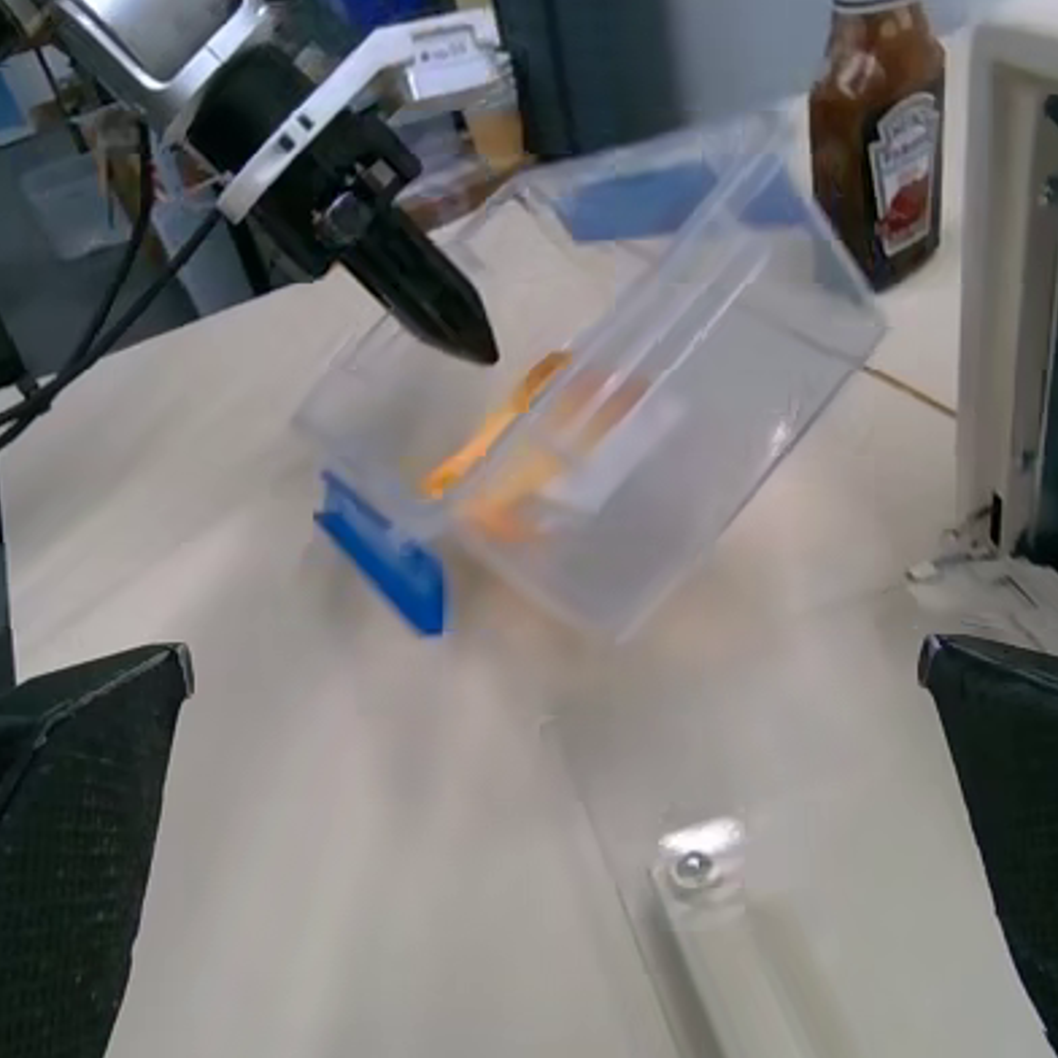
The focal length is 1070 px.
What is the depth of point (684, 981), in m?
0.27
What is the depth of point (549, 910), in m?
0.30
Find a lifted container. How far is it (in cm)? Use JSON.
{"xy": [597, 438], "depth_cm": 31.4}
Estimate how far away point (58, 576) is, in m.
0.48
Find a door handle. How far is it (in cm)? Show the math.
Pixel: (743, 1021)
Opposite edges: (721, 1056), (799, 1026)
Apparent size = sqrt((799 - 721)^2 + (1056 - 1026)^2) = 84 px
Real size ≈ 2.0 cm
Distance = focal length * real size / apparent size = 1070 * 2.0 / 84 = 25.5 cm
